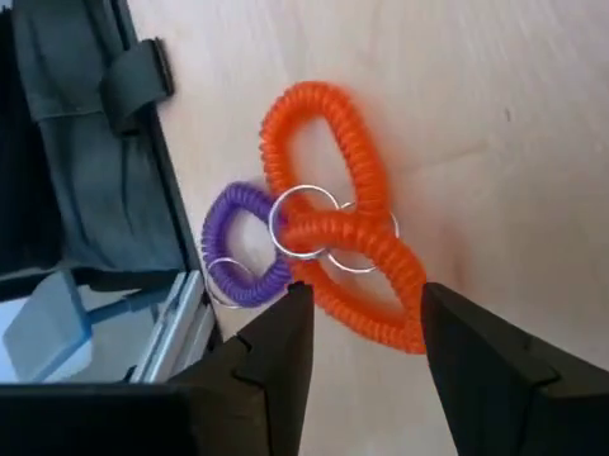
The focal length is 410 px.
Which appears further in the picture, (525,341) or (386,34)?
(386,34)

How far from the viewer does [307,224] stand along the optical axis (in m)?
0.135

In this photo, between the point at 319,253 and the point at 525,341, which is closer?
the point at 525,341

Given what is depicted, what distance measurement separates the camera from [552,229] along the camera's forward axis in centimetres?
9.9

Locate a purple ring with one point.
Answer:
(236, 247)

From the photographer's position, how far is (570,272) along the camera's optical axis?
0.324 feet

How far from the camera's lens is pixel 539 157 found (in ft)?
0.321

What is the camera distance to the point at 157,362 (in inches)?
6.44

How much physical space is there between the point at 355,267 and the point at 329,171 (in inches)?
1.35

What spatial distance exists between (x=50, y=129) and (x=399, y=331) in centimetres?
51.0

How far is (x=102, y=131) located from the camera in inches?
19.23

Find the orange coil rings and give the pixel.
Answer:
(357,229)

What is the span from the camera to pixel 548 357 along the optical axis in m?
0.063

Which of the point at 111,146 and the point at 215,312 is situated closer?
the point at 215,312

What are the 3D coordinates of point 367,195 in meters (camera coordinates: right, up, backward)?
(0.019, 0.010, -0.122)

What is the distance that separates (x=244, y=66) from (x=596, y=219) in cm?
12.7

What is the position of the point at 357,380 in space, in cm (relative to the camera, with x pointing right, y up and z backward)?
(2.0, -5.8, -15.4)

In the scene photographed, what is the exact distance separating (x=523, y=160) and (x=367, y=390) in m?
0.099

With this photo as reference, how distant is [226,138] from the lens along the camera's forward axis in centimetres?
17.2

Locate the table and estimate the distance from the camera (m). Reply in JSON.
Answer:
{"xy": [553, 152], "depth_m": 0.096}
